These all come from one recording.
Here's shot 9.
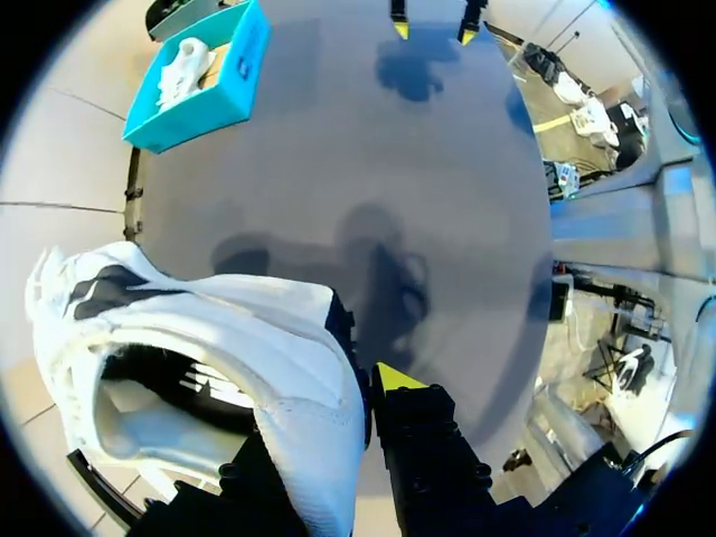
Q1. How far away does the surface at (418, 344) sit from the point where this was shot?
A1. Roughly 41.4 cm.

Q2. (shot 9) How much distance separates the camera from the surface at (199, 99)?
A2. Roughly 25.7 cm.

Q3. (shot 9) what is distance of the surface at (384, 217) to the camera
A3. Roughly 39.6 cm.

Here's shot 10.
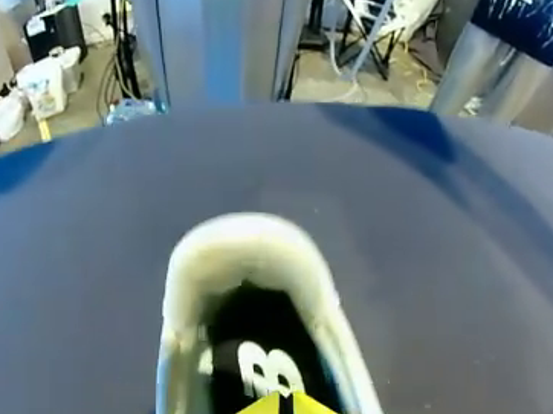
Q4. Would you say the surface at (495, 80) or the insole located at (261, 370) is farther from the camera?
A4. The surface at (495, 80).

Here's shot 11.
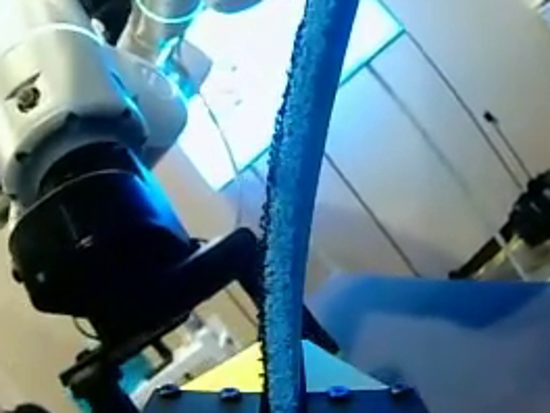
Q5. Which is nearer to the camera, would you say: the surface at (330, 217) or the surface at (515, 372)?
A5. The surface at (515, 372).

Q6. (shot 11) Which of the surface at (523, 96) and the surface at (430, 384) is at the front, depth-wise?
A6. The surface at (430, 384).

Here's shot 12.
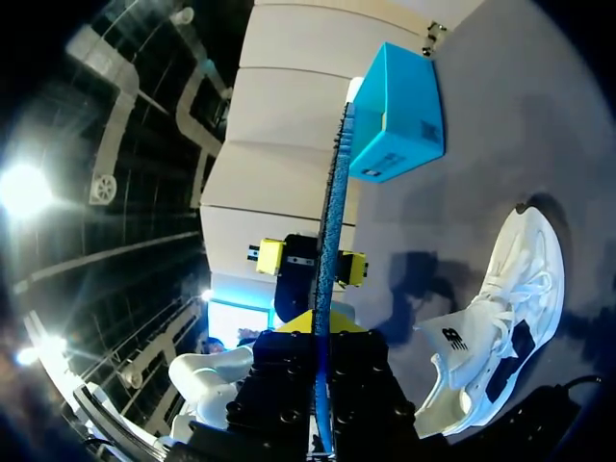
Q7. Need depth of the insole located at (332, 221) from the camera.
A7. Roughly 9.5 cm.

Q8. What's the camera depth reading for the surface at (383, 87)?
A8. Roughly 49.4 cm.

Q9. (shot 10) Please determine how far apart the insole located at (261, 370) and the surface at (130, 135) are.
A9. Roughly 26.2 cm.

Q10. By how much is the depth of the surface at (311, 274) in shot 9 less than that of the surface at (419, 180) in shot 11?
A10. 178.4 cm.

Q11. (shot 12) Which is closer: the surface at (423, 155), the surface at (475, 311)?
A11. The surface at (475, 311).

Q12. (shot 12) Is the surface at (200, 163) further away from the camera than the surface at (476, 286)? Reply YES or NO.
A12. YES.

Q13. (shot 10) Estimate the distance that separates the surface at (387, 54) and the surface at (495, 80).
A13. Roughly 119.0 cm.

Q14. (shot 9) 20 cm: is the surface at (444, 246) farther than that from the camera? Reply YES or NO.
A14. YES.

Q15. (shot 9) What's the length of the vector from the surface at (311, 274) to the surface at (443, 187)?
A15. Roughly 28.4 cm.

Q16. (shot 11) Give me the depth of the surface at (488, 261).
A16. Roughly 221.3 cm.

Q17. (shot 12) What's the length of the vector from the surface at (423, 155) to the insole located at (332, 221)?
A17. Roughly 38.5 cm.

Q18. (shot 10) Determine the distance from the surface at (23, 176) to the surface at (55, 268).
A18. Roughly 13.3 cm.

